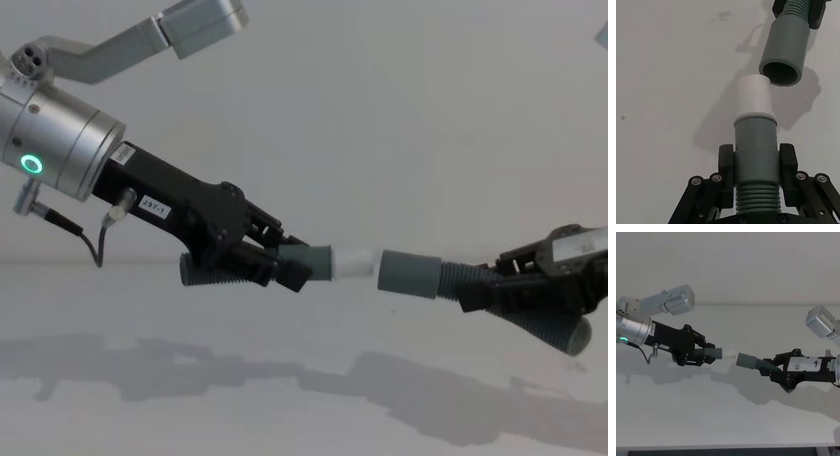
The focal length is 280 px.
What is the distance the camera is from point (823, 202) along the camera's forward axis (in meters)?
0.128

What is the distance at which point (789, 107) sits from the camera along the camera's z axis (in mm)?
291

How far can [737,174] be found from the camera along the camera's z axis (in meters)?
0.145

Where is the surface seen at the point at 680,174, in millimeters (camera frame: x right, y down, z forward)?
(-43, 57, 261)

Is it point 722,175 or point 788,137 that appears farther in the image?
point 788,137

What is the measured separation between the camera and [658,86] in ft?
1.077

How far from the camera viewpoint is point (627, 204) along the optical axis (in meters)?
0.249

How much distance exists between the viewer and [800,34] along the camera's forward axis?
0.180m

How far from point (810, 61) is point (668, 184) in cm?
20.7

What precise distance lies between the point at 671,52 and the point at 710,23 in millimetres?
69

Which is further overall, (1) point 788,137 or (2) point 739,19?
(2) point 739,19

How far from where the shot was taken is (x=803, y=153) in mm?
258

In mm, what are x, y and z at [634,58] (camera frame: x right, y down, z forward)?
(-116, -66, 360)

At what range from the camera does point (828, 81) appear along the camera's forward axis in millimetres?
304

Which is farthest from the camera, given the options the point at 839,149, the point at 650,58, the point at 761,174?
the point at 650,58

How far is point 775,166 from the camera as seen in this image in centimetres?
14.6

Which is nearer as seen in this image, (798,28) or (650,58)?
(798,28)

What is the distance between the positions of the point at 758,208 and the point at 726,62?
0.229m

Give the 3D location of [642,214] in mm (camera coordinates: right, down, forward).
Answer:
(-73, 88, 243)

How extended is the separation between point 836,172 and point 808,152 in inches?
1.21

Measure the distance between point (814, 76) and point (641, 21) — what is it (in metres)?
0.253

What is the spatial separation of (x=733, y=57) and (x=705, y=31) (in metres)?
0.064

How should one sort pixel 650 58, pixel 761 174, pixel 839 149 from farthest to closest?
pixel 650 58 > pixel 839 149 > pixel 761 174
